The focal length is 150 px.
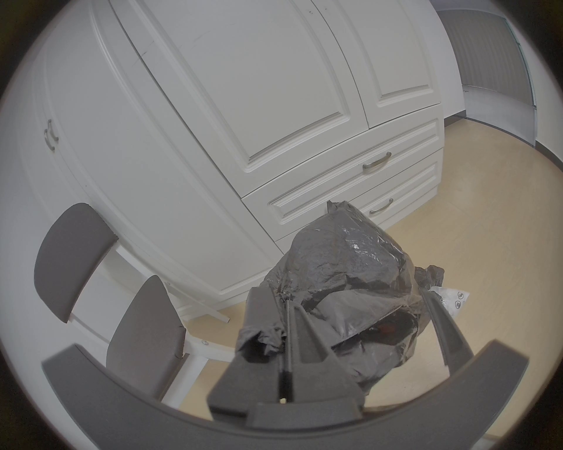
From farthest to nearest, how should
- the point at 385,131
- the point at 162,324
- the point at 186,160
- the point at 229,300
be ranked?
1. the point at 229,300
2. the point at 385,131
3. the point at 186,160
4. the point at 162,324

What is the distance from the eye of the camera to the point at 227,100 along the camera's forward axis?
9.85 inches

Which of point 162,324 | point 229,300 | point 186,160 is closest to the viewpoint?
point 162,324

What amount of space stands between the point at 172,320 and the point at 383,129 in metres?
0.661

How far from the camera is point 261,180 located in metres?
0.370

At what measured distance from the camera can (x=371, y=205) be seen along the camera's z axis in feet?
1.599

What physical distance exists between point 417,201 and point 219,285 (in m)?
0.936

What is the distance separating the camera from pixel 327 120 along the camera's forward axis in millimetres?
312

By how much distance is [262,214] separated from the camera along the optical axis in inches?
16.73

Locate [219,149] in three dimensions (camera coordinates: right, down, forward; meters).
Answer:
(-0.139, -0.171, 0.306)

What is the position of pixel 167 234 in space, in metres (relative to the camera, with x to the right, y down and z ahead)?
(-0.348, 0.029, 0.397)

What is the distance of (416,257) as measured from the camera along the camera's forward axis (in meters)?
0.450

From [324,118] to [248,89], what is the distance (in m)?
0.182

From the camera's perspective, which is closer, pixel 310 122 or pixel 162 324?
pixel 162 324

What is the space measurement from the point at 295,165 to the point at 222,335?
2.580ft

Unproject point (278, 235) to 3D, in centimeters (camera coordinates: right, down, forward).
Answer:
(-1.1, 3.4, 48.2)

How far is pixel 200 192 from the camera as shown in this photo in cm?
35.1

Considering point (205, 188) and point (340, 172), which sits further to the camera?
point (340, 172)

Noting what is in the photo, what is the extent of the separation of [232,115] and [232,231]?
30.3cm

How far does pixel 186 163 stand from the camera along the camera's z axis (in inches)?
11.99

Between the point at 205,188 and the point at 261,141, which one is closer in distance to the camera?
the point at 261,141

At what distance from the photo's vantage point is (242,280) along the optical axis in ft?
1.912

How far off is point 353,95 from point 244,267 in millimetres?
622
